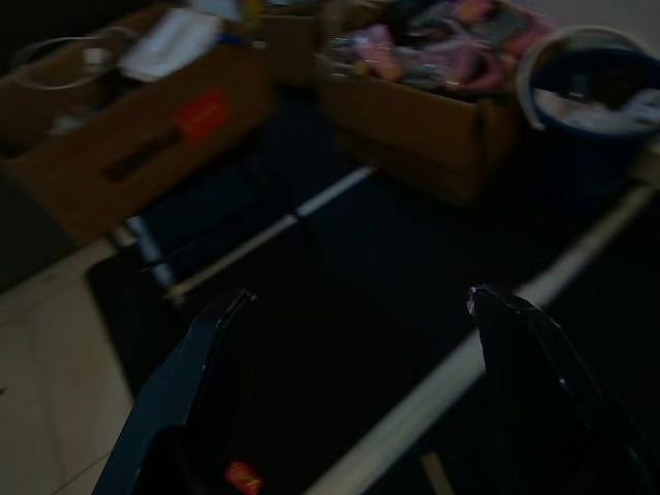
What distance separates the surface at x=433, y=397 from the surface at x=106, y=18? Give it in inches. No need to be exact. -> Approx. 40 in
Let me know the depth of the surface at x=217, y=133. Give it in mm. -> Approx. 782 mm
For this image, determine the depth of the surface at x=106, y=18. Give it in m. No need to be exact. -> Approx. 0.88 m
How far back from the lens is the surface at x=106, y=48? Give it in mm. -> Approx. 786 mm
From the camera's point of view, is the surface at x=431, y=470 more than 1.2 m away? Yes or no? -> No
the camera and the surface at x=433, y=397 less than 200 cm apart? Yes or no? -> Yes
